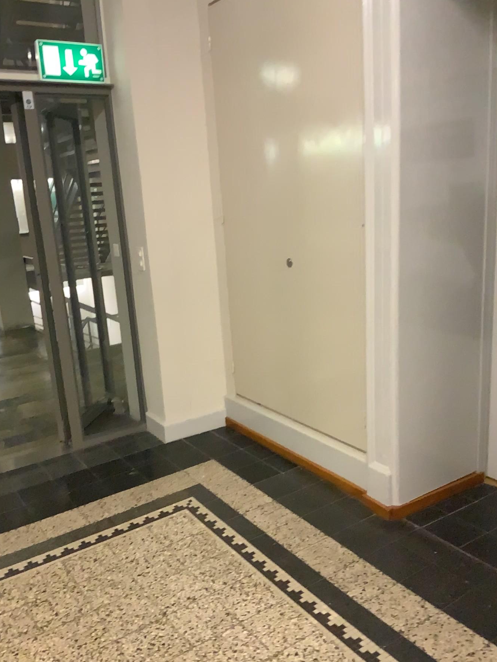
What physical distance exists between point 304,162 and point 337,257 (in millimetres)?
500

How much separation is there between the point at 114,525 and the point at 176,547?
0.37 m

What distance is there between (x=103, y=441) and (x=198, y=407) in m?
0.63

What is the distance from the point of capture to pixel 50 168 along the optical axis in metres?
3.77

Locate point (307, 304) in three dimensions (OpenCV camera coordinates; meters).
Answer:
(0.30, -0.13, 3.05)

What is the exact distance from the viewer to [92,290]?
422cm

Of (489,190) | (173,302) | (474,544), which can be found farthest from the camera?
(173,302)

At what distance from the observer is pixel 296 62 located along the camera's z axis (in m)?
2.80

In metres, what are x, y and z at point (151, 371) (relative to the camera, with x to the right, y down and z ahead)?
(-0.62, 0.26, 3.77)

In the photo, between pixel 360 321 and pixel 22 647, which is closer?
pixel 22 647

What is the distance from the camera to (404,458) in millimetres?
2725

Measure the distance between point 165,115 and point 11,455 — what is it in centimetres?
223

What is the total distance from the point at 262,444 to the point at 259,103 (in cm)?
194

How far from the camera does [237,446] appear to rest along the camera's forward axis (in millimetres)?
3611

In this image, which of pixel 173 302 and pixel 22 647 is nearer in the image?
pixel 22 647

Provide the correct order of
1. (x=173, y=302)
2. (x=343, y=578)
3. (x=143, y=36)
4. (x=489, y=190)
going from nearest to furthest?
(x=343, y=578)
(x=489, y=190)
(x=143, y=36)
(x=173, y=302)

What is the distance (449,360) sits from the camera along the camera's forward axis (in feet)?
9.10

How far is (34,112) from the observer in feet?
11.7

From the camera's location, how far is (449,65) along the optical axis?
8.03 ft

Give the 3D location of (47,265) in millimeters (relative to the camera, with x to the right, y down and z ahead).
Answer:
(-1183, -385, 3509)

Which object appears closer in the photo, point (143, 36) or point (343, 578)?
point (343, 578)

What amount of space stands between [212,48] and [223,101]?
1.01 feet

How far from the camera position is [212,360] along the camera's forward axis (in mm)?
3834
